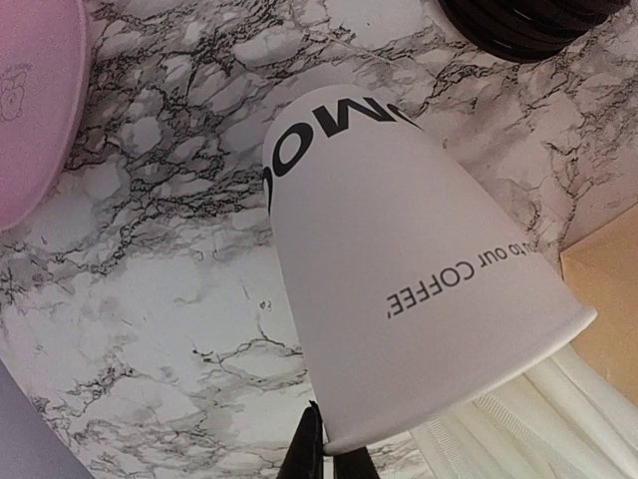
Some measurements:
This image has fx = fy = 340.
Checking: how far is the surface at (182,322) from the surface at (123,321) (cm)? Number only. 5.0
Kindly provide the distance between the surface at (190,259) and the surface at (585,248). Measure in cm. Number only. 26.8
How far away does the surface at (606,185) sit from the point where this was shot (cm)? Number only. 18.3
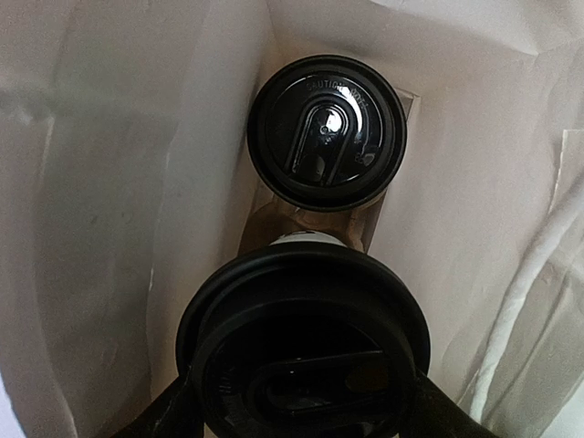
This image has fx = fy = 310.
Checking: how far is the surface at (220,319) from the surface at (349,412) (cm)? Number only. 4.7
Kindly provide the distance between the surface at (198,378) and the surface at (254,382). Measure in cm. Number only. 1.6
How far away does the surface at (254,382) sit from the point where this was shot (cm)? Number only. 7.8
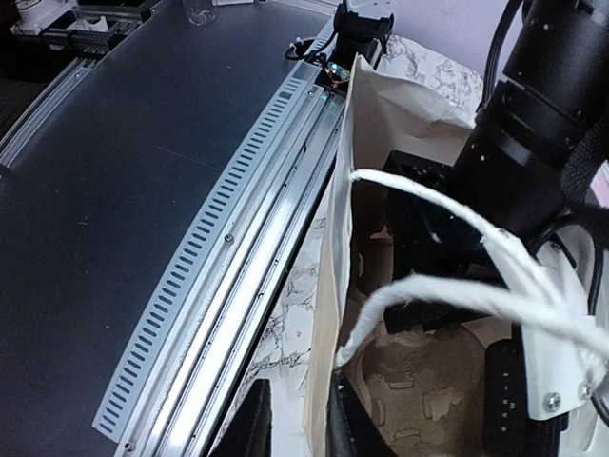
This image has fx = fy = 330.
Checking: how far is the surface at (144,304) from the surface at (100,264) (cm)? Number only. 8.1
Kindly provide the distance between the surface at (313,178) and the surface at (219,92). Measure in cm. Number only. 21.8
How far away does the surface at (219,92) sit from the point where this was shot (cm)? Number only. 48.9
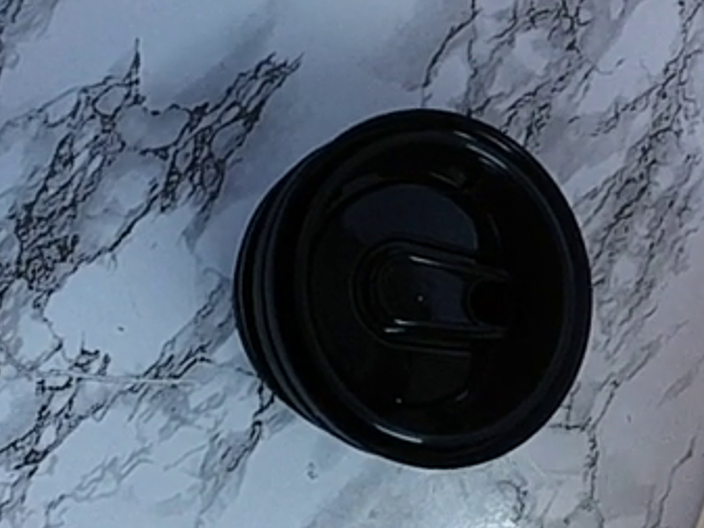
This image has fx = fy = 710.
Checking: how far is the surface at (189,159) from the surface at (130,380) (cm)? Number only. 7.8
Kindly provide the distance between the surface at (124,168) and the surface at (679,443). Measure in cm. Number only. 24.0
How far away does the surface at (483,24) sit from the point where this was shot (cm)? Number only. 25.1
